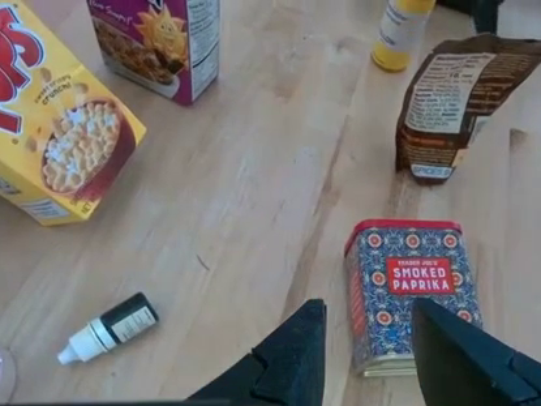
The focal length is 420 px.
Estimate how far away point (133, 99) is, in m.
0.30
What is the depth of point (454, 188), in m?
0.33
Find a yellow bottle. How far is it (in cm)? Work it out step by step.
Position in the image: (399, 31)
Edges: (379, 23), (420, 40)
Size in pixels = √((420 − 379)² + (40 − 23)²) = 44 px
Physical size ≈ 3.7 cm
Depth = focal length × physical size ÷ size in pixels = 420 × 3.7 ÷ 44 = 35.3 cm
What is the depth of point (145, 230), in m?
0.26
